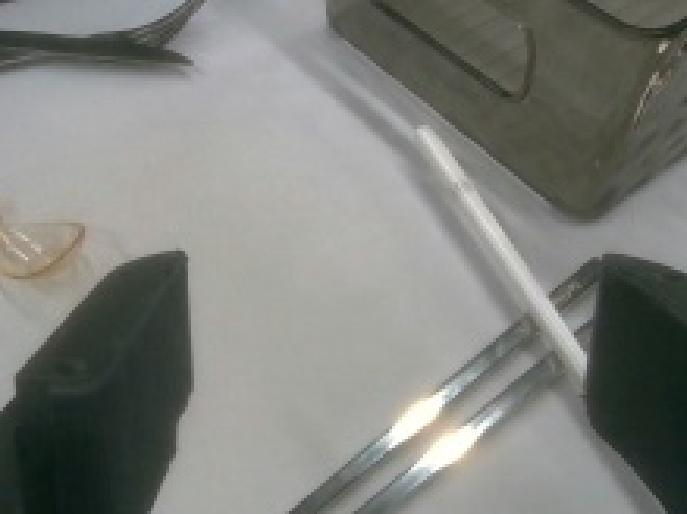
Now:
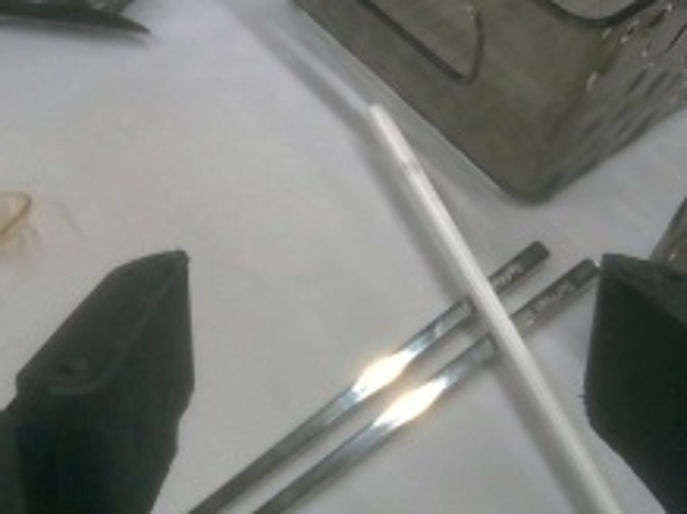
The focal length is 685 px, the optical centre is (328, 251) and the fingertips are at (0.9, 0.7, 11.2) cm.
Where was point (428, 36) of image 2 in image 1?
[472, 57]
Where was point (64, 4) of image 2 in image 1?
[108, 39]
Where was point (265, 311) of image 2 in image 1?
[319, 333]
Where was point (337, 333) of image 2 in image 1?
[391, 354]
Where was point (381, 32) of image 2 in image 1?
[425, 55]
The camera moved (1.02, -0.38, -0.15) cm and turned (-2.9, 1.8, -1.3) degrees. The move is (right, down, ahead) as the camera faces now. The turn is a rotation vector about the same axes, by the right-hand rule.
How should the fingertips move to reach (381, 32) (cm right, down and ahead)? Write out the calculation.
Same point in image 1: (425, 55)
Lens distortion: small
Corrected for the turn = (425, 55) rotated by (2.9, -1.8, 1.3) degrees = (409, 20)
Shift in x = 409 - 381 = 28 px
Pixels from centre = 409 - 328 = 81 px
Depth = (focal length * move right - pixels from centre * move ahead) / shift = (685 * 1.02 - 81 * (-0.15)) / 28 = (698.7 - (-12.15)) / 28 = 710.85 / 28 = 25.4 cm
Right of the camera = (x - centre x) * depth / focal length = (381 - 328) * 25.4 / 685 = 2.0 cm
Down from the camera = (y - centre y) * depth / focal length = (32 - 251) * 25.4 / 685 = -8.1 cm
From the fingertips = (right, down, depth) - fingertips = (2.0, -8.1, 25.4) - (0.9, 0.7, 11.2) = (1.1, -8.8, 14.2) cm
Would closing now pinch that exact spot? no
